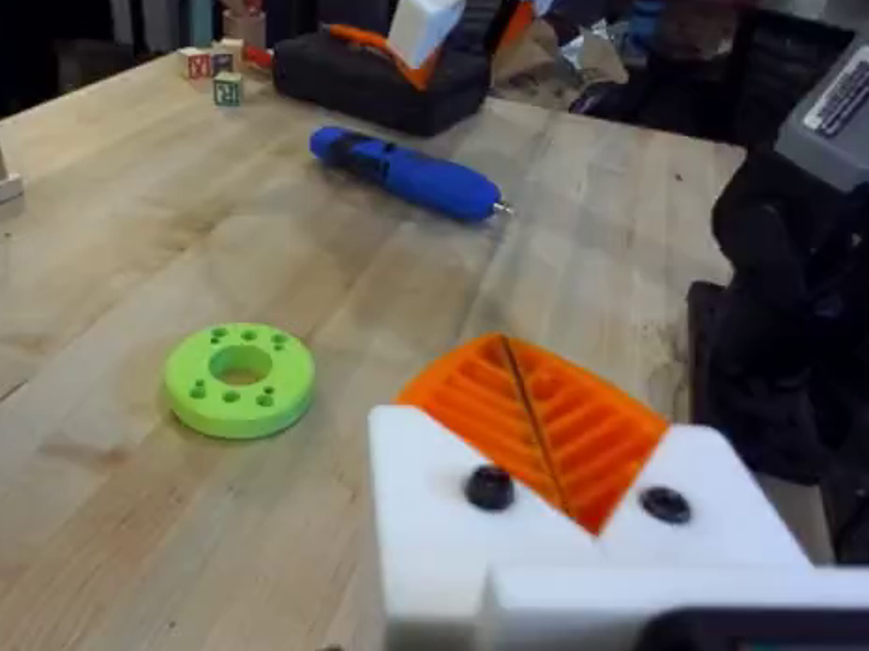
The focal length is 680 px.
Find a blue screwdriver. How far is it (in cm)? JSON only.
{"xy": [446, 187], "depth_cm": 60.2}
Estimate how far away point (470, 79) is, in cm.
82.3
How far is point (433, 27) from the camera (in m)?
0.524
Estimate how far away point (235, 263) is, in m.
0.535
